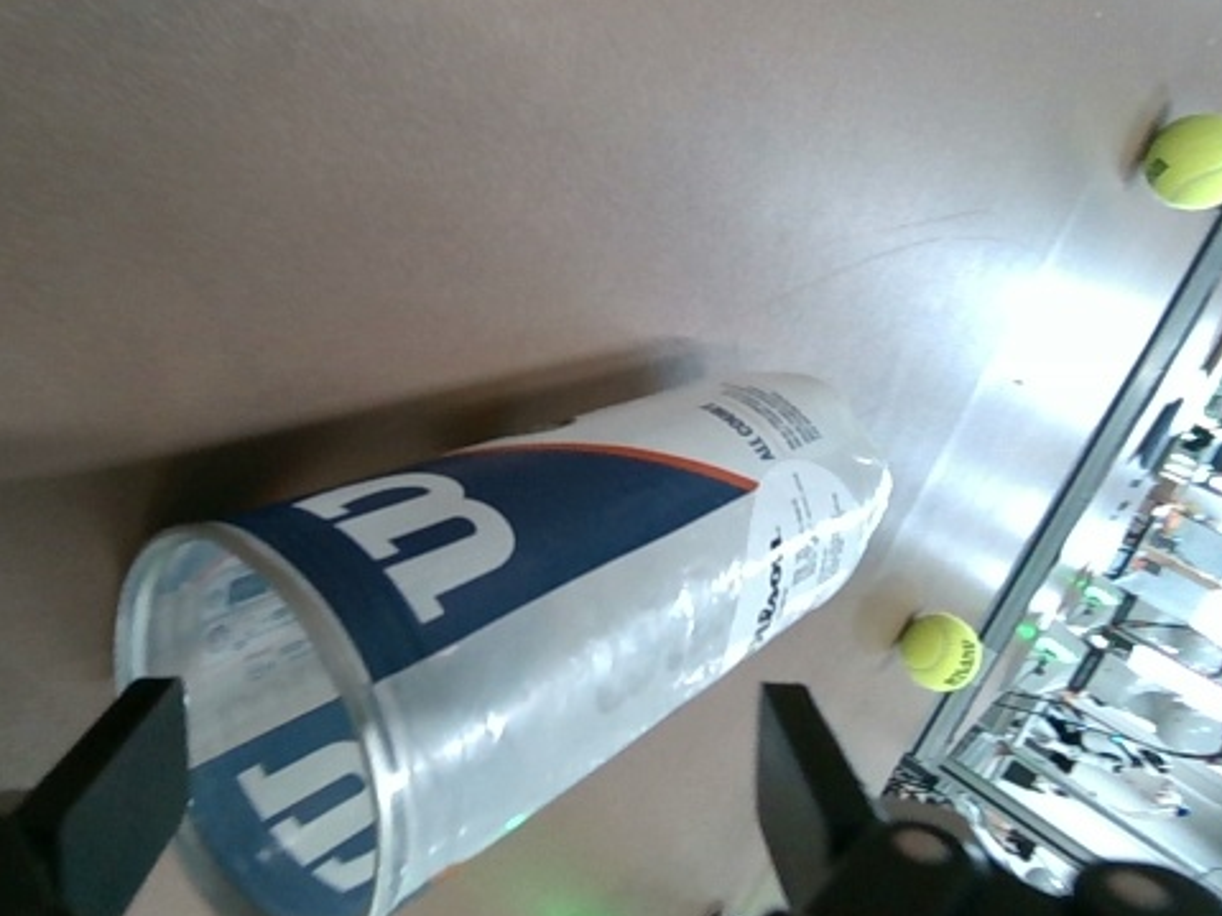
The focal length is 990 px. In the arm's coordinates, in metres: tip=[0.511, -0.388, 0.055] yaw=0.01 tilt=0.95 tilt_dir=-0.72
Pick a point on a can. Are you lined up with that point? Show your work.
Can: at (414, 649)
Going straight down, the gripper lands at: (471, 739)
Offset right in the image ≈ -0.003 m
Offset up in the image ≈ 0.020 m
Image right, in the arm's axes = (cos(yaw), sin(yaw)) = (cos(0.01), sin(0.01)) = (1.000, 0.010)
Image up, in the arm's axes = (-sin(yaw), cos(yaw)) = (-0.010, 1.000)
Move = offset right * image right + offset up * image up = -0.003 * (1.000, 0.010) + 0.020 * (-0.010, 1.000) = (-0.003, 0.020) m
Goal = tip + move = (0.511, -0.388) + (-0.003, 0.020) = (0.508, -0.368) m
Length of the move = sqrt((-0.003)^2 + 0.020^2) = 0.02022 m
Lined up (within 0.02 m)? 0.02022 >= 0.02, so no
